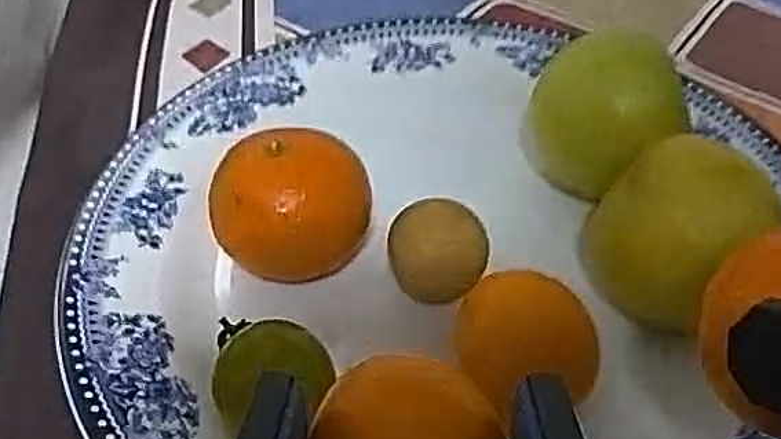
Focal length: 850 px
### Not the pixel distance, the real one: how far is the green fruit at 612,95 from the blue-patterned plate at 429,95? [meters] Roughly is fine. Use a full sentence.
A string stretched from the green fruit at 612,95 to the blue-patterned plate at 429,95 would measure 0.07 m.

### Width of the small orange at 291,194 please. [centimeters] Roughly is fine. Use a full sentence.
The span of the small orange at 291,194 from edge to edge is 4 cm.

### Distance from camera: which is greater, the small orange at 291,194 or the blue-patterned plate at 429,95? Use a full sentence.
In this photo, of the small orange at 291,194 and the blue-patterned plate at 429,95, the more distant one is the blue-patterned plate.

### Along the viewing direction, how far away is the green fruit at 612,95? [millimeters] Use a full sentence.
The distance between the lens and the green fruit at 612,95 is 227 mm.

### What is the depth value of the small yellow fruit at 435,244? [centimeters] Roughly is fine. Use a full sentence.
The distance between the lens and the small yellow fruit at 435,244 is 21 cm.

